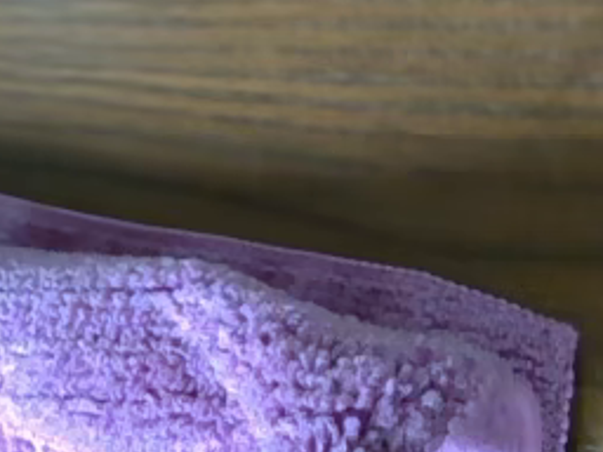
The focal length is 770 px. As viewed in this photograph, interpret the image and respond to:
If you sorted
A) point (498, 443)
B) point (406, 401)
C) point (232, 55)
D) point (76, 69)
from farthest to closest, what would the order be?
1. point (76, 69)
2. point (232, 55)
3. point (498, 443)
4. point (406, 401)

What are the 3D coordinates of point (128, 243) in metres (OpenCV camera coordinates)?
(-0.045, 0.005, 0.203)

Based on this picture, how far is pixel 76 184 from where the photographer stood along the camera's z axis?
21.7 cm

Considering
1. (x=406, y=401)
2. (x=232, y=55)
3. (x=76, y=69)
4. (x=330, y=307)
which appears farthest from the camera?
(x=76, y=69)

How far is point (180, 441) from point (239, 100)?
0.088 m

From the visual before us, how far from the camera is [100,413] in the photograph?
0.538ft

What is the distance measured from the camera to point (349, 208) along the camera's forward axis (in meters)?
0.179

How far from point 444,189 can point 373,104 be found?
2.8 centimetres

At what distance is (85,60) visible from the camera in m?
0.226

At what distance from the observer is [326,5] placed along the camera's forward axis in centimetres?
19.4

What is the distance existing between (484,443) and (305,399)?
2.74 inches

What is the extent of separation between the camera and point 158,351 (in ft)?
0.501

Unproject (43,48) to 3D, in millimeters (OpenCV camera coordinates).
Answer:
(-78, -54, 235)

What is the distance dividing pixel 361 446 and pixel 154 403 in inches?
3.20

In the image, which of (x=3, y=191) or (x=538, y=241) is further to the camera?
(x=3, y=191)

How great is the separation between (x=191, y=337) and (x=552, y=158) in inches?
3.29

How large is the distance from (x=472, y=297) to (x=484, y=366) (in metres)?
0.015

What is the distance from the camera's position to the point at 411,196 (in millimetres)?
173

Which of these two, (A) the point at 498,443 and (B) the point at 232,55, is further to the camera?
(B) the point at 232,55

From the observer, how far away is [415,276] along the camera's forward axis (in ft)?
0.548

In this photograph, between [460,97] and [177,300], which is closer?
[177,300]

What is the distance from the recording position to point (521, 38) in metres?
0.170

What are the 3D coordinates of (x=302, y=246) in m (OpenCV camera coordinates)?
(0.000, 0.005, 0.182)
